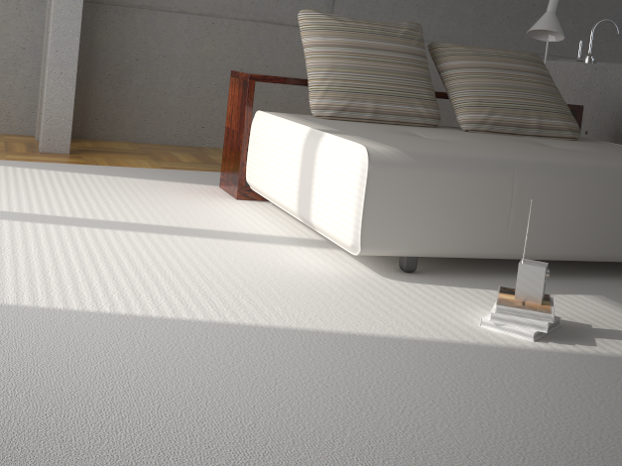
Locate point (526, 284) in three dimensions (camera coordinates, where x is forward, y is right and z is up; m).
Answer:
(3.06, 0.73, -0.17)

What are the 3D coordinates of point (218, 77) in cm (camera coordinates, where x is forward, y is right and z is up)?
(719, -77, 129)

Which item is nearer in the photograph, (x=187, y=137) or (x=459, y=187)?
(x=459, y=187)

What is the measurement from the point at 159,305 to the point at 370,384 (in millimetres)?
811

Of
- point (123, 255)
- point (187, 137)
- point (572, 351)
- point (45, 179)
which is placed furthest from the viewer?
point (187, 137)

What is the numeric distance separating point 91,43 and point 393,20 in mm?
2635

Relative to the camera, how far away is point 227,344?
2.60m

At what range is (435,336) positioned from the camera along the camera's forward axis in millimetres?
2902

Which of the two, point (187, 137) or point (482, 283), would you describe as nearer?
point (482, 283)

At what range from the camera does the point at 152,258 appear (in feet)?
11.4

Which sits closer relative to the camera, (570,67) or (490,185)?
(490,185)

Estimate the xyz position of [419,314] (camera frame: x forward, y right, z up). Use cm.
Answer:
(312, 37, -28)

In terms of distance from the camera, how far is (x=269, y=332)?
2.75 metres

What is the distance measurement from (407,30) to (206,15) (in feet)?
8.28

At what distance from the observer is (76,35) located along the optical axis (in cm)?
582

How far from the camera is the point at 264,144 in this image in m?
4.61

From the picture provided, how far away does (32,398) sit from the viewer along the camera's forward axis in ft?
6.85

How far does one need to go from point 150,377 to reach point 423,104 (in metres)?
2.99

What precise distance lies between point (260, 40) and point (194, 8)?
619 millimetres

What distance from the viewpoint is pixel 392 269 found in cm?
375

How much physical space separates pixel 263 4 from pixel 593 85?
2723 mm

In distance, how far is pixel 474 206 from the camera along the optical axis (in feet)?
12.0

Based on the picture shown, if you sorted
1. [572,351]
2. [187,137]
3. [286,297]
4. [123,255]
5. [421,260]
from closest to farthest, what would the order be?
[572,351] < [286,297] < [123,255] < [421,260] < [187,137]
